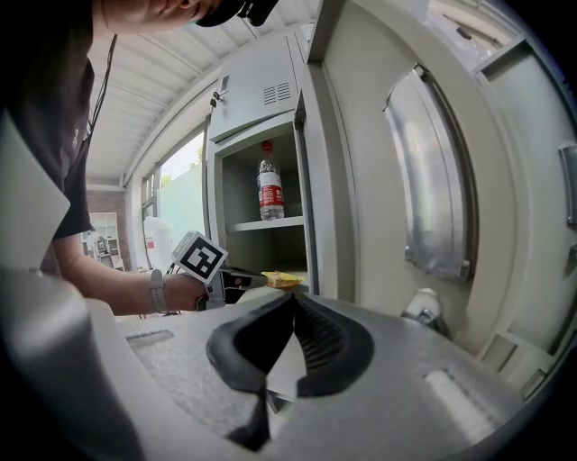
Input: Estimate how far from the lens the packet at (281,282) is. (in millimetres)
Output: 313 millimetres
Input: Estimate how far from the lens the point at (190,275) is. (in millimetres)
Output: 193 millimetres
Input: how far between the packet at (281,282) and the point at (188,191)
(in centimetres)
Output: 191.1 centimetres
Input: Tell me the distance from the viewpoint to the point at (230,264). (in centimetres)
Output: 37.3 centimetres
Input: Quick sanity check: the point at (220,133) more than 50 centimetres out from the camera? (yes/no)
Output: no
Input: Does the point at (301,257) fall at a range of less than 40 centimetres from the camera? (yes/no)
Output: no
